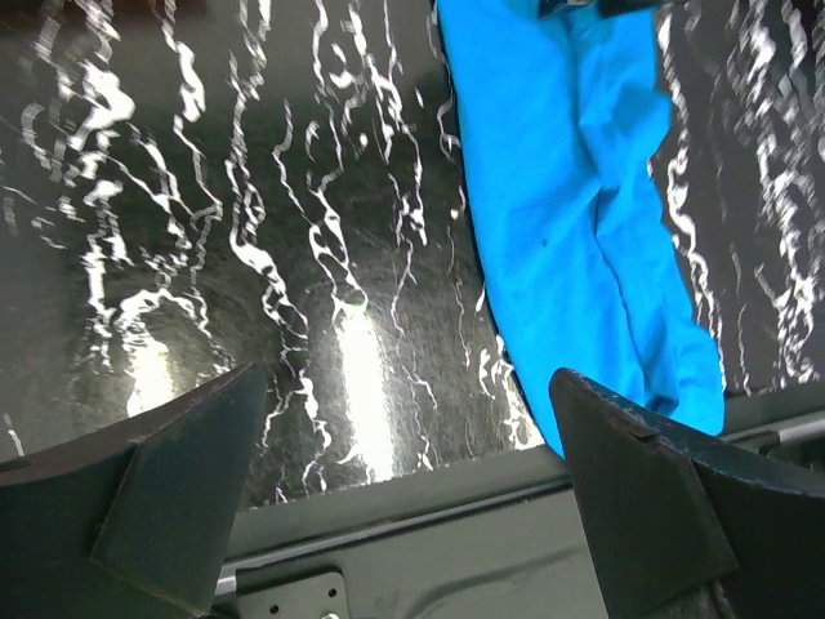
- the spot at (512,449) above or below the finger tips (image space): Below
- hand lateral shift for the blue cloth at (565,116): Right by 130 millimeters
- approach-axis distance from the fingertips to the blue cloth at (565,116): 330 millimeters
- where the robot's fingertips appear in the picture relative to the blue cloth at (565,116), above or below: Below
